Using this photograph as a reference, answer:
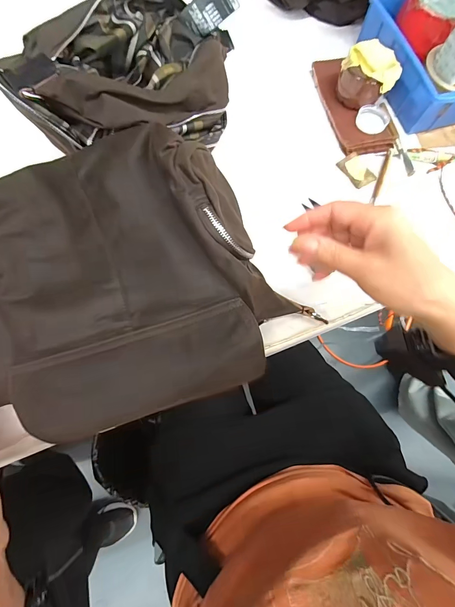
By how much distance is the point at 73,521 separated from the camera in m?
0.577

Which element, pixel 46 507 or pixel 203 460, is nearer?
pixel 203 460

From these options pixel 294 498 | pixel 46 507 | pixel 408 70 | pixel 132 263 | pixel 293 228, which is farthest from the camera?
pixel 46 507

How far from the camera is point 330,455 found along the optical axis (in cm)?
42.3

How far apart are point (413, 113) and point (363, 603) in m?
0.504

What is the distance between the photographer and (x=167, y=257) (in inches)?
11.65

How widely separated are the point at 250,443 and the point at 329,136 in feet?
1.533

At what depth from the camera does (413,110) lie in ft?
1.268

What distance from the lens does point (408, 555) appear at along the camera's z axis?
7.92 inches

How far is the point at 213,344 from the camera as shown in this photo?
0.920 feet

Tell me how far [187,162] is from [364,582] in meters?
0.342

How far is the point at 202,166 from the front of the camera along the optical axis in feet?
0.977

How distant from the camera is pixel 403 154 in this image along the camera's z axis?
389 millimetres

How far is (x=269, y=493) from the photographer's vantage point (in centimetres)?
35.9

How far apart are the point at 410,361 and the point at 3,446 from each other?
1.333ft

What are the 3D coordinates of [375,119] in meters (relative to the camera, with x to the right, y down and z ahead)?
(0.194, -0.242, 0.391)

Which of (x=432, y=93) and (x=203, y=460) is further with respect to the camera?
(x=203, y=460)

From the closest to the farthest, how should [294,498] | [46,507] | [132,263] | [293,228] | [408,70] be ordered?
[293,228], [132,263], [294,498], [408,70], [46,507]

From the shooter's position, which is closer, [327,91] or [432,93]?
[432,93]

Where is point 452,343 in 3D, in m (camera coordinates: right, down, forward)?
(0.177, 0.032, 0.237)

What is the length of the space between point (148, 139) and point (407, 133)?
353 mm

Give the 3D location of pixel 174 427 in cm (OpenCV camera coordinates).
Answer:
(-8.0, 18.8, 45.5)

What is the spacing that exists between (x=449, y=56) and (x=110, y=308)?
497mm
